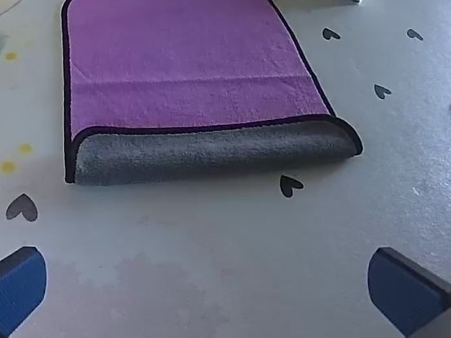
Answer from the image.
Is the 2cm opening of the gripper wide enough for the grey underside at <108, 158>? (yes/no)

no

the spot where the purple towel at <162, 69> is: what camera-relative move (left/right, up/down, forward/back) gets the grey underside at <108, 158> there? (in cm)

right 3.9cm, up 9.5cm, forward 10.9cm

